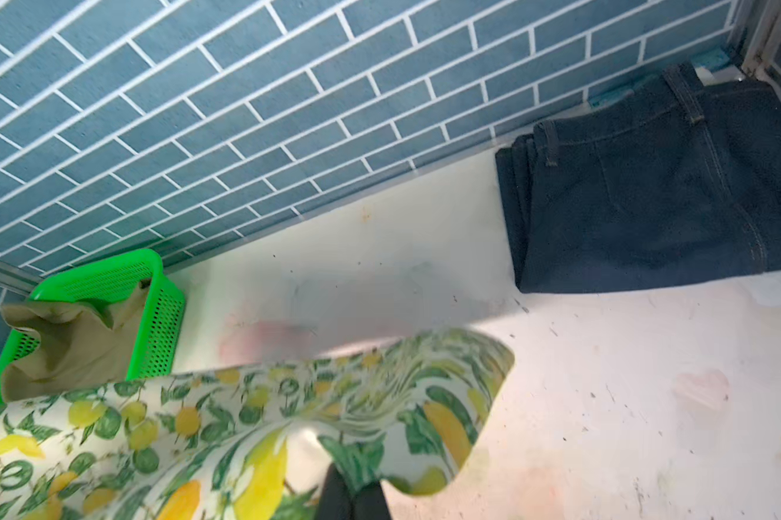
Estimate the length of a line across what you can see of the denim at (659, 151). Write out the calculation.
Actual span ≈ 21.4 cm
Opposite edges: (649, 80), (680, 284)
Span in pixels = √((680 - 649)² + (284 - 80)²) = 206 px
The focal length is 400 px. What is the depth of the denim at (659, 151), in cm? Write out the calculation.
Distance = focal length × actual span / span in pixels = 400 × 21.4 / 206 = 41.6 cm
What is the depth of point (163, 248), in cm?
76.9
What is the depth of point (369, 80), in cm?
50.7
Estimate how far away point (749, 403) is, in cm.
34.6
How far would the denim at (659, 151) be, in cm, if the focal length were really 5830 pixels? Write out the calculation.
Distance = focal length × actual span / span in pixels = 5830 × 21.4 / 206 = 605.6 cm
